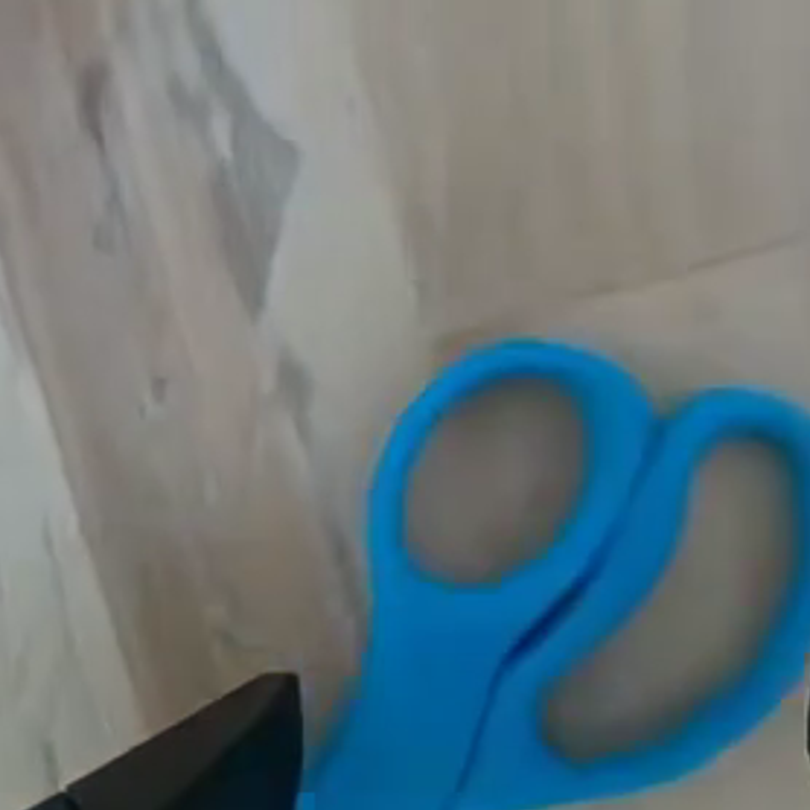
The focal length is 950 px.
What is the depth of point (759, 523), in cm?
12.4
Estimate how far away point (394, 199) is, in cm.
11.6
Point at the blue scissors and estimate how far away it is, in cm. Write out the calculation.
Pixel: (438, 761)
Opposite edges: (374, 593), (791, 688)
Span in the image = sqrt((791 - 374)^2 + (688 - 593)^2) = 428 px
Real span: about 5.6 cm
Depth = focal length * real span / span in the image = 950 * 5.6 / 428 = 12.4 cm
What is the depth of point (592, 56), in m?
0.115
